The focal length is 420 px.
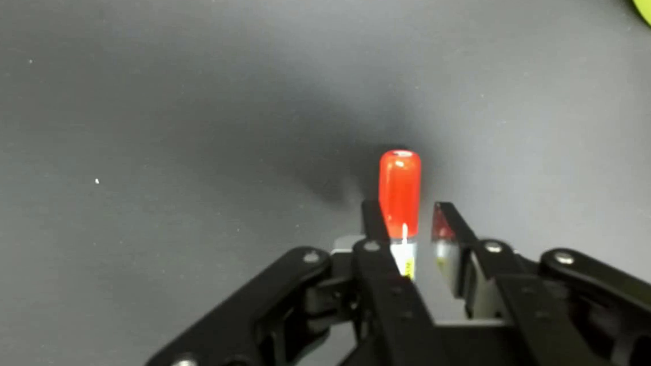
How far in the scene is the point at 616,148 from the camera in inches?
7.41

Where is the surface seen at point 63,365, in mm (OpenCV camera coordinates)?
(-143, 100, 233)

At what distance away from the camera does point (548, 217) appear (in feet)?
0.655

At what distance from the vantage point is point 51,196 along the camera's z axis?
0.202m

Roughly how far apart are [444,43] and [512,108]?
1.66 inches

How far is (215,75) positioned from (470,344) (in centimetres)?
14.7

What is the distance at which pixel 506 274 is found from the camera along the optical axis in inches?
4.14

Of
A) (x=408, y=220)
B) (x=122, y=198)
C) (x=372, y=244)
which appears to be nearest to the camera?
(x=372, y=244)

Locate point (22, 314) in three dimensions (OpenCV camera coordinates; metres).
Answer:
(-0.159, 0.069, 0.223)

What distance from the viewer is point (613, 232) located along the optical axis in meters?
0.201

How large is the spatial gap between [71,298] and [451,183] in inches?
7.89

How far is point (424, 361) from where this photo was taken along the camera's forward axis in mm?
73

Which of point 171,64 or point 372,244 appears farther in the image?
point 171,64

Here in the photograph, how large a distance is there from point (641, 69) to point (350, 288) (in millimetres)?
162

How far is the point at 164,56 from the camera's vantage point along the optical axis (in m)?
0.181

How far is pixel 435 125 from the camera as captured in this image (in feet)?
0.614

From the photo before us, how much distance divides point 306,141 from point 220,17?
0.063 m

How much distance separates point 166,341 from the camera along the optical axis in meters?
0.226

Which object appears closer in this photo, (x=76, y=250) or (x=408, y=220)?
(x=408, y=220)

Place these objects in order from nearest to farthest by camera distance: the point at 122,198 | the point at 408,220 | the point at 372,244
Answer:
1. the point at 372,244
2. the point at 408,220
3. the point at 122,198

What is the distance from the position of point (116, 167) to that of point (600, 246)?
0.236 metres

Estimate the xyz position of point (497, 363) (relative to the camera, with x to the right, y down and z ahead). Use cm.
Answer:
(3.5, 3.6, 8.4)
